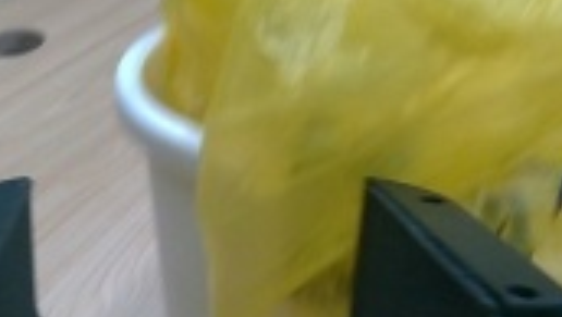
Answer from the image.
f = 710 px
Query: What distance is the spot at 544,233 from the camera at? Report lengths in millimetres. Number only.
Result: 115
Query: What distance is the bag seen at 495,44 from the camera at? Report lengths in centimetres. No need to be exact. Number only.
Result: 11
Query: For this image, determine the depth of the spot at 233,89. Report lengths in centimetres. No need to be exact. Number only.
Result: 11
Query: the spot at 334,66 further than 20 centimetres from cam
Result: Nope.
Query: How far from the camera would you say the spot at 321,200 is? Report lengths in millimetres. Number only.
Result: 111
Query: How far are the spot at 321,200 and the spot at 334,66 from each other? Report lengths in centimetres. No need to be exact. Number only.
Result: 2
